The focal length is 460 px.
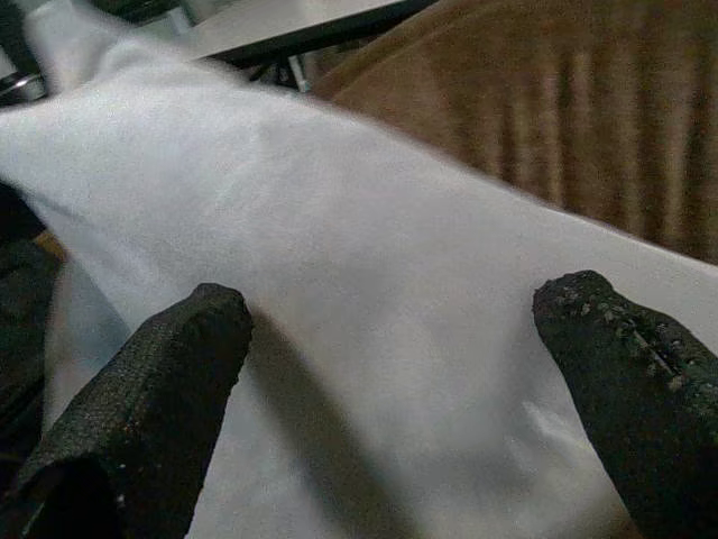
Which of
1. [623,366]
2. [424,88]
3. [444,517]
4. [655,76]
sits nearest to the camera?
[623,366]

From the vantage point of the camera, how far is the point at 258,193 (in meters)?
0.115

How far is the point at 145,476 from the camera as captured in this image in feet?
0.201

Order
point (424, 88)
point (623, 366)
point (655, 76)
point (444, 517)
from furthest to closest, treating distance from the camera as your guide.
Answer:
point (424, 88) → point (655, 76) → point (444, 517) → point (623, 366)

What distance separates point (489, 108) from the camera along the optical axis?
1.444ft

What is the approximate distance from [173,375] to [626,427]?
0.073m

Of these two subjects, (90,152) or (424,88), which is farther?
(424,88)

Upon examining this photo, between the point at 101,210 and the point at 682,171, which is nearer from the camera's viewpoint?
the point at 101,210

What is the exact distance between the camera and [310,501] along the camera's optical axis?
0.110 m

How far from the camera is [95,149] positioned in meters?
0.121

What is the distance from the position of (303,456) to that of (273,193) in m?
0.065

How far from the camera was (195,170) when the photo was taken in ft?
0.387

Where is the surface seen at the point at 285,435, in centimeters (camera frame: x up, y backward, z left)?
(-4.1, -10.9, 1.8)

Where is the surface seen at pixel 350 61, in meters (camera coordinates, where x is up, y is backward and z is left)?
(0.211, -0.473, 0.008)

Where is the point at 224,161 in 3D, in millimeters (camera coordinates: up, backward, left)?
(27, -119, 35)

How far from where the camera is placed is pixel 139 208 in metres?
0.116

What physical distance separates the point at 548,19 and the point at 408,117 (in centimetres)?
15.1

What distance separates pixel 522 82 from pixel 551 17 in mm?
60

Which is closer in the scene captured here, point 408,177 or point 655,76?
point 408,177

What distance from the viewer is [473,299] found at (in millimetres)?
109

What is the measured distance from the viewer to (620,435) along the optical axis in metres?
0.075

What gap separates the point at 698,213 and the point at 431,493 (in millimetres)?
413
